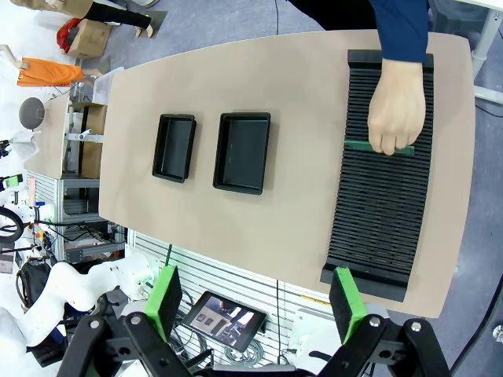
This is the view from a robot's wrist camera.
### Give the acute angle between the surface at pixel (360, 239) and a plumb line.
89 deg.

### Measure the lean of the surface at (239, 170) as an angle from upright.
90 deg.

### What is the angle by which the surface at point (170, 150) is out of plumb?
88 deg.

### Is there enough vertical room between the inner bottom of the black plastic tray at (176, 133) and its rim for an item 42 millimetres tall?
No.

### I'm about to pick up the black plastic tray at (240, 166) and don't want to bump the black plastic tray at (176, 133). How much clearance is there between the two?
88 millimetres.

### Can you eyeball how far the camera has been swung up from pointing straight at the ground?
30 deg.

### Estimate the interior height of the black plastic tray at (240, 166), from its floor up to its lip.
30 millimetres.

